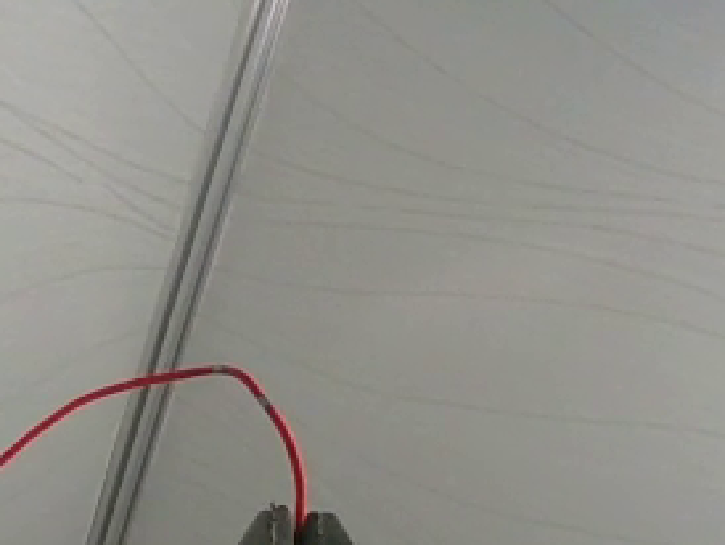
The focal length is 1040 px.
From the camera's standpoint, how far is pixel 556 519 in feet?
2.807

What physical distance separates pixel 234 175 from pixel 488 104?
24.6 centimetres

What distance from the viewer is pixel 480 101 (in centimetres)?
86.5

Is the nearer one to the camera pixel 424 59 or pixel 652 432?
pixel 652 432

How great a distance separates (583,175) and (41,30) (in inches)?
16.45

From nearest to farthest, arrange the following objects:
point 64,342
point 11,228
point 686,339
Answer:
point 11,228
point 686,339
point 64,342

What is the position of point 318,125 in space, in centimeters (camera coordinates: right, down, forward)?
(-3.9, -12.6, 92.6)

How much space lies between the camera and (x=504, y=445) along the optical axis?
0.872 metres

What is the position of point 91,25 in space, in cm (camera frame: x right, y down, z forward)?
(-19.5, -17.6, 75.6)

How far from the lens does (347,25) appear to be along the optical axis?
2.985 feet

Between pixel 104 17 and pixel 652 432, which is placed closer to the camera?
pixel 104 17

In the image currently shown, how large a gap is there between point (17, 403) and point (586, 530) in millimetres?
484

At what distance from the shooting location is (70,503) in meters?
0.988

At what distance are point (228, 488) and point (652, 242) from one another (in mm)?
465

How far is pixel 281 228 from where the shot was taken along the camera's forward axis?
0.947 meters

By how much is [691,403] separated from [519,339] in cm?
14.4

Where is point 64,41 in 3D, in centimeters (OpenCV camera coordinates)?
(-20.9, -16.1, 73.6)

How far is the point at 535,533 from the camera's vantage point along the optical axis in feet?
2.835

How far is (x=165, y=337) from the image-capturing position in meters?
0.997

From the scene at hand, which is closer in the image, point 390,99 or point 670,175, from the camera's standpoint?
point 670,175

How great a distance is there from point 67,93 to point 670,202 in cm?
45.6

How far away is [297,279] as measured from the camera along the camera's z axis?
944 mm

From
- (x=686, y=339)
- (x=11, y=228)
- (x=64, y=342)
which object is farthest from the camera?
(x=64, y=342)
